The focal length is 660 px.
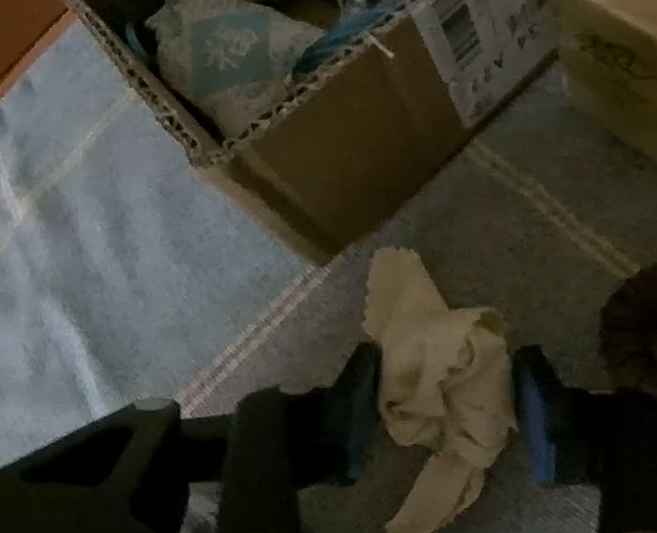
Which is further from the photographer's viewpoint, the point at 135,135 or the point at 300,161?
the point at 135,135

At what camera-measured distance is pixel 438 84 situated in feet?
0.527

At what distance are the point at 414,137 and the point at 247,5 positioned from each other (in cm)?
8.5

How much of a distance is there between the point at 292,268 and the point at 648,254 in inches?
4.15

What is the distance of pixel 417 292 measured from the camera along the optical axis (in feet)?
0.506

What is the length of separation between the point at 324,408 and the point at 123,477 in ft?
0.136

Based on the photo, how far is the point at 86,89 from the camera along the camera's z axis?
0.910 ft

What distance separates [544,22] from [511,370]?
98mm

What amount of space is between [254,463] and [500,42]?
0.128 m

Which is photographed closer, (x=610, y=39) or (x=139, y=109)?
(x=610, y=39)

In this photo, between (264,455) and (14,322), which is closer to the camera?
(264,455)

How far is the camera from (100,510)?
0.231ft

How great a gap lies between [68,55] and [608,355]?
274 millimetres

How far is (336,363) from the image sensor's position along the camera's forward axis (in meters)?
0.188

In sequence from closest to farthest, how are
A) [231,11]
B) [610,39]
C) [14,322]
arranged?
[610,39] → [231,11] → [14,322]

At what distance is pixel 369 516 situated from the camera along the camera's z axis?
0.555 feet

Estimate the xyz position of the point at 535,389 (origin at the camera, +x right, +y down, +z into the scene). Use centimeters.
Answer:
(3.7, 2.3, 11.5)

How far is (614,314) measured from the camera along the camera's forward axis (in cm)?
15.0

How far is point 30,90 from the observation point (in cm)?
29.7

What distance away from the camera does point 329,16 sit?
0.223m

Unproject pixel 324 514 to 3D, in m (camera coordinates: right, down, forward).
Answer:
(-0.003, 0.069, 0.175)

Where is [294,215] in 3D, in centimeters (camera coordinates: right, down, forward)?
(-0.9, -1.3, 16.3)

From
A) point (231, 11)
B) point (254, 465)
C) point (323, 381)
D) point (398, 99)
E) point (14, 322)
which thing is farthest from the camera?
point (14, 322)
